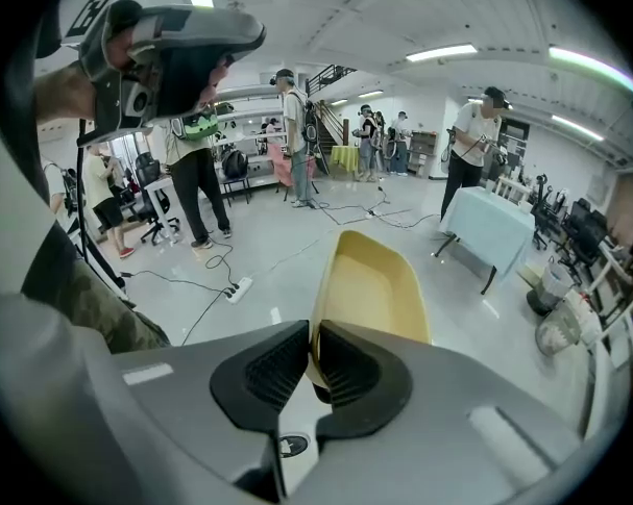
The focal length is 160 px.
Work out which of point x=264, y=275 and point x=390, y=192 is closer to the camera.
Measured from the camera, the closer of point x=264, y=275 and point x=390, y=192 is point x=264, y=275.
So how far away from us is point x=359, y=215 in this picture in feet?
Point x=359, y=215 appears at a camera distance of 6.5 ft.
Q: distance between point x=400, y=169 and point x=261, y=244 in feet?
Point x=400, y=169 and point x=261, y=244 sit about 14.5 ft from each other.
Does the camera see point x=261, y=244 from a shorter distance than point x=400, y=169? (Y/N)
Y.
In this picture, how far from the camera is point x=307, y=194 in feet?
The depth of point x=307, y=194 is 7.1 ft.
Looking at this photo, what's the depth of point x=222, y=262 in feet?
The estimated depth of point x=222, y=262 from the camera is 4.4 ft.
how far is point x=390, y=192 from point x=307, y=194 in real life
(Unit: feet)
The Euclidean distance from point x=307, y=194 to point x=390, y=192 measures 5.4 ft.
